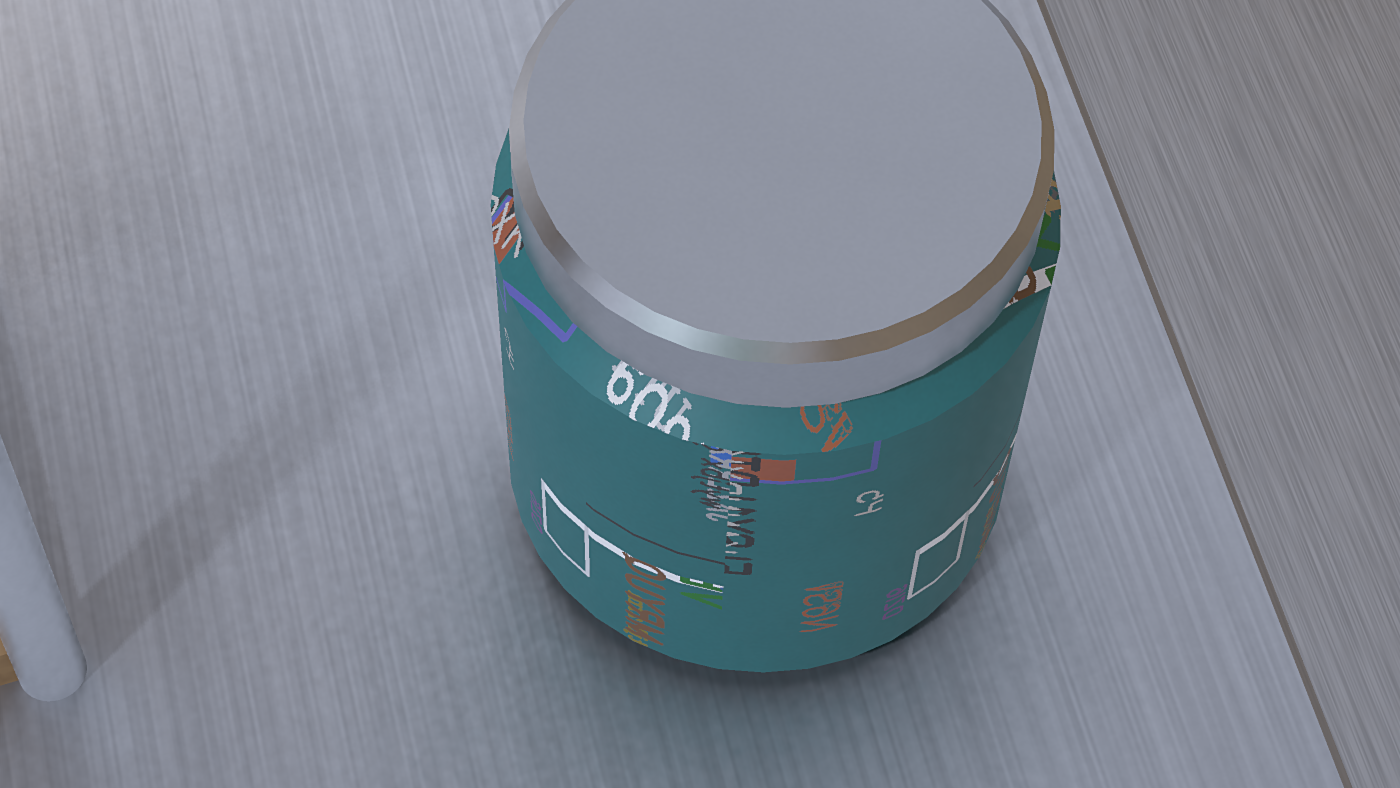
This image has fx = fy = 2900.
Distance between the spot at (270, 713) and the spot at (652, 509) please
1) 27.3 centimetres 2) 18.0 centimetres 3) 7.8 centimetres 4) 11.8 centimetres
3
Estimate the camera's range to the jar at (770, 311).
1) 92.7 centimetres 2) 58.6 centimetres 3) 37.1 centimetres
3
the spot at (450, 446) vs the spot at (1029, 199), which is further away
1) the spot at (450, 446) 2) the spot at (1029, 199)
1
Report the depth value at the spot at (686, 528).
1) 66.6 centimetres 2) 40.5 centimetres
2
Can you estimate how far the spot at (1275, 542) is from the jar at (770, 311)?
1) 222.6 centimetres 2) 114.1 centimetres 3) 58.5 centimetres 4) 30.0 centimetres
2
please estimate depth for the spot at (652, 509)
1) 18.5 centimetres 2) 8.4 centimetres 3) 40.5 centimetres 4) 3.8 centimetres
3
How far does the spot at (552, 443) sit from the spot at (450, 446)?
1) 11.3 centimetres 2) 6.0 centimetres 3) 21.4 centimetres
2
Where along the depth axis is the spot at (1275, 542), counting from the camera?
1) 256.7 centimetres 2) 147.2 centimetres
2
